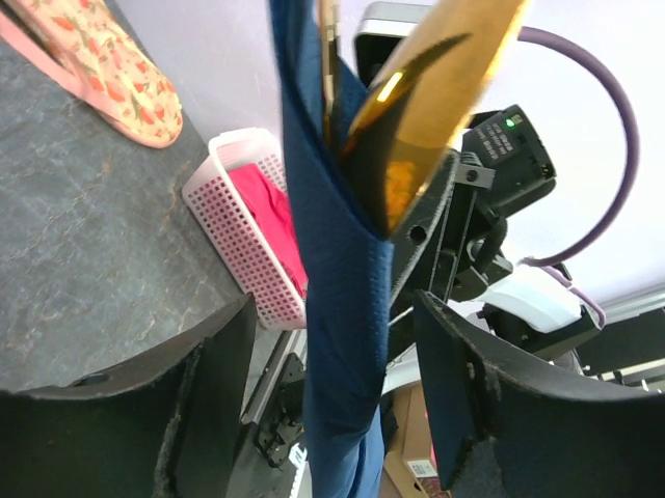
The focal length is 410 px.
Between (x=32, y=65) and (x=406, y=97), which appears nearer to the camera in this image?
(x=406, y=97)

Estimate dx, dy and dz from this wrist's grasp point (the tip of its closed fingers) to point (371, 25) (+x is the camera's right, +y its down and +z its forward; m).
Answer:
(0.016, -0.120, 0.032)

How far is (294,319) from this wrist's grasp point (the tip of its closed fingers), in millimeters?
512

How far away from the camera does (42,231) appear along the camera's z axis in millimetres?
406

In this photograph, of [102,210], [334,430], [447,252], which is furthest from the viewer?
[102,210]

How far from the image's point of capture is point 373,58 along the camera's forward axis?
0.629 ft

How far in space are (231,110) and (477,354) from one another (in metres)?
0.786

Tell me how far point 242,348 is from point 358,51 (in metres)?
0.146

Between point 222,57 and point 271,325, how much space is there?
49.5 cm

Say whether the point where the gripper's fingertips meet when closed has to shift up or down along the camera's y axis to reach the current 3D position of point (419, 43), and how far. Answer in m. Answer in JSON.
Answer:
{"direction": "up", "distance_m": 0.071}

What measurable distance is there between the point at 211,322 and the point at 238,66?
744 millimetres

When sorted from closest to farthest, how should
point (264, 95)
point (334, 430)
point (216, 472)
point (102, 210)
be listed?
point (216, 472), point (334, 430), point (102, 210), point (264, 95)

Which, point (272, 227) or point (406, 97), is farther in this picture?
point (272, 227)

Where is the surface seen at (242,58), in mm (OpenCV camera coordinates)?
(-176, -352, 741)

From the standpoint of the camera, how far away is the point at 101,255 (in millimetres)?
459

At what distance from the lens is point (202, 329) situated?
4.22 inches

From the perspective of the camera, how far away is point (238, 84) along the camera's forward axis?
0.760 meters

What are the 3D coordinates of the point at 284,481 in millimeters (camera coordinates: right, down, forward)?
(-77, 329, 575)

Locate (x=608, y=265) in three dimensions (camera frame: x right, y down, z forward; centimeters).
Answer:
(53.4, 2.9, 79.9)

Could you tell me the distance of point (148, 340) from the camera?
0.468 metres

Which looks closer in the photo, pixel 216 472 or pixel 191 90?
pixel 216 472

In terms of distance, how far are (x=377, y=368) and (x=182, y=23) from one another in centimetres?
79.8

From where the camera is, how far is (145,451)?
0.063 m

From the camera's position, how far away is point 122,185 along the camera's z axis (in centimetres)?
53.2

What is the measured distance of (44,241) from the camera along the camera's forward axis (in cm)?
40.5

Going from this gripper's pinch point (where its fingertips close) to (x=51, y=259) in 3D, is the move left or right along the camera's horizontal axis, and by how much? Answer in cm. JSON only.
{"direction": "left", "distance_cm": 28.6}

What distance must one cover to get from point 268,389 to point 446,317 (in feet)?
1.855
